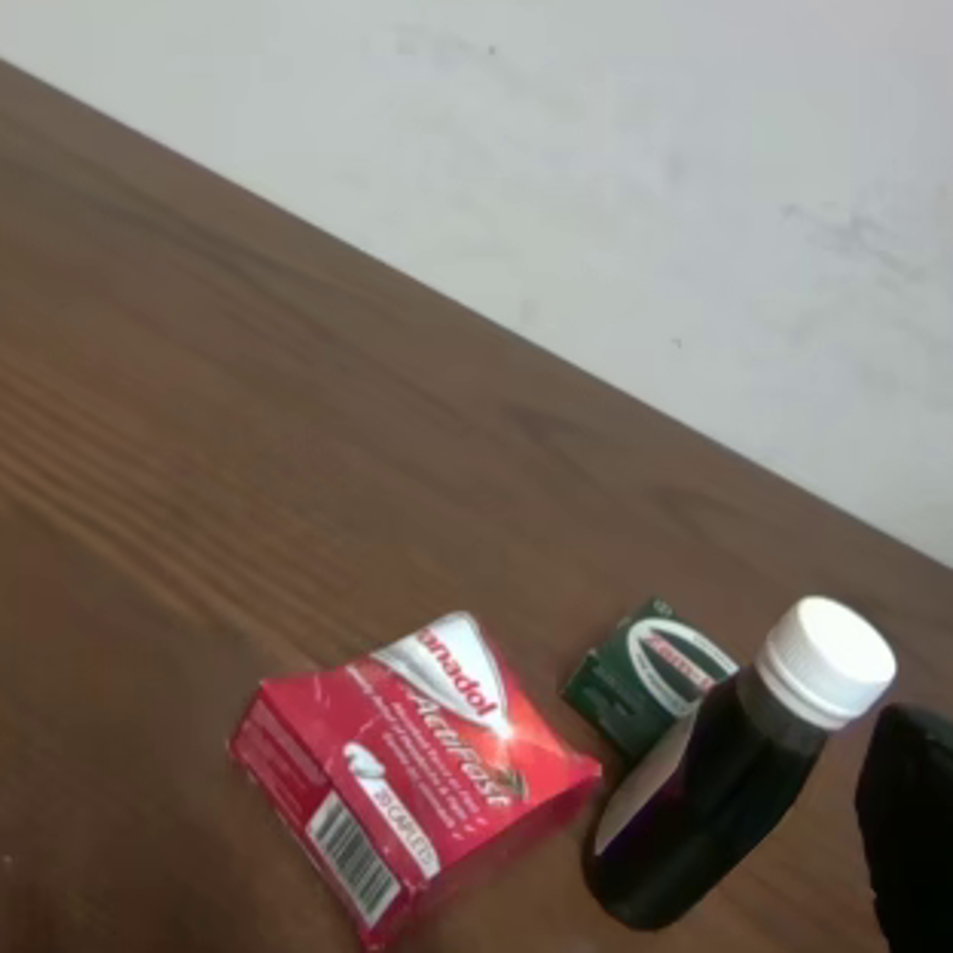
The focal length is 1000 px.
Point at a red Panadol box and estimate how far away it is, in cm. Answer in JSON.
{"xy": [398, 746], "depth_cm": 27.2}
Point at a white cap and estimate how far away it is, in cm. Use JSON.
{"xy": [826, 664], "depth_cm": 25.6}
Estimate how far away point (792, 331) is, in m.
0.572
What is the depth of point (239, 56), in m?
0.630
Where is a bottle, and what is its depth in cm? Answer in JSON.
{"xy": [710, 789], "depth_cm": 27.4}
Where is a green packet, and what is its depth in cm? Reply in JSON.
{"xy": [655, 667], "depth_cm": 36.3}
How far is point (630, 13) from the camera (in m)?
0.538
